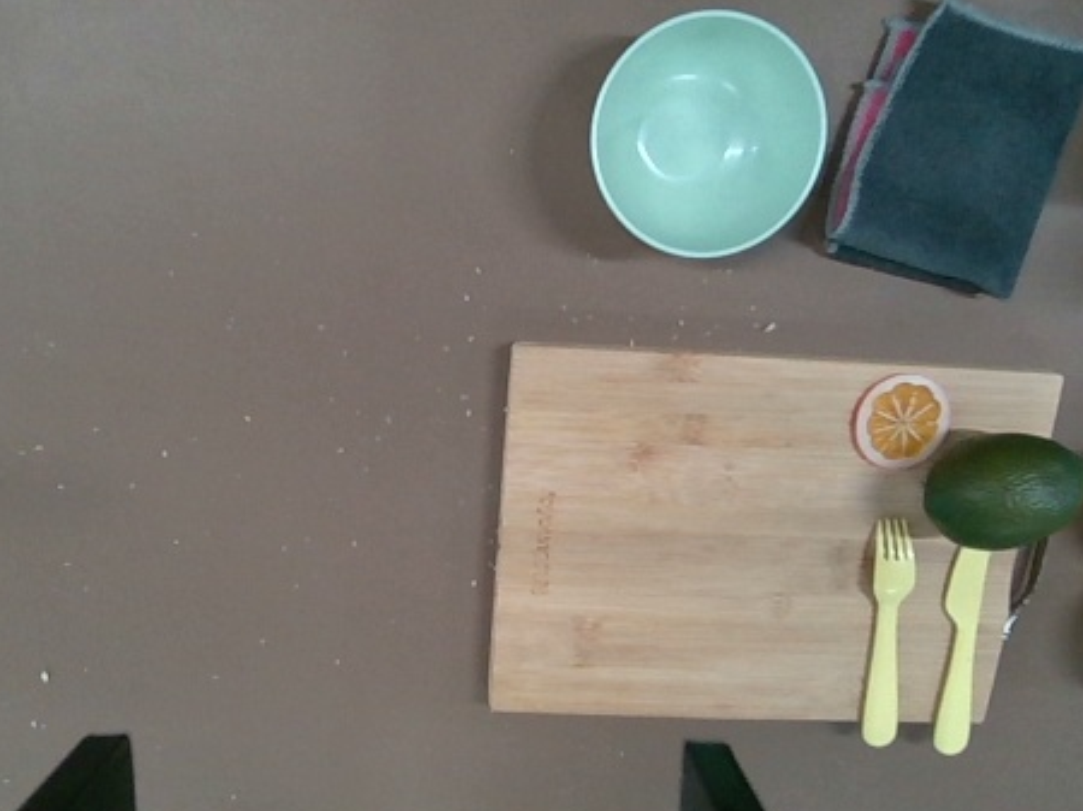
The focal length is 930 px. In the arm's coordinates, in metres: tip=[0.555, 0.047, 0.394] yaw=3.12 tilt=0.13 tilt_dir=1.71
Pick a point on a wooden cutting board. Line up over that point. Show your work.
Wooden cutting board: at (694, 504)
Where the gripper would land: (436, 364)
Error right in the picture ≈ 0.153 m
Error up in the picture ≈ -0.086 m
Picture right, in the arm's axes = (cos(yaw), sin(yaw)) = (cos(3.12), sin(3.12)) = (-1.000, 0.022)
Picture up, in the arm's axes = (-sin(yaw), cos(yaw)) = (-0.022, -1.000)
Move = error right × picture right + error up × picture up = 0.153 × (-1.000, 0.022) + (-0.086) × (-0.022, -1.000) = (-0.151, 0.089) m
New position = tip + move = (0.555, 0.047) + (-0.151, 0.089) = (0.404, 0.136) m
Length of the move = √((-0.151)² + 0.089²) = 0.175 m
Lined up to begin with (within 0.02 m)? 0.175 ≥ 0.02, so no
